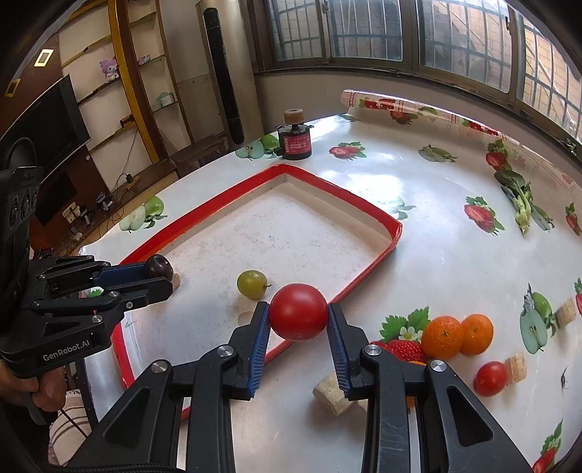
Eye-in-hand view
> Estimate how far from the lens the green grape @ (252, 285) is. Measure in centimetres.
It's about 19.0 centimetres away.
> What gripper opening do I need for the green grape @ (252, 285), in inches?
Best guess: 1.1 inches.
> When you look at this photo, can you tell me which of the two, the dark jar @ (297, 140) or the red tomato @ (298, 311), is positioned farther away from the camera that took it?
That's the dark jar.
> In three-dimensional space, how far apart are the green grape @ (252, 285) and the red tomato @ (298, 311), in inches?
About 3.8 inches apart.
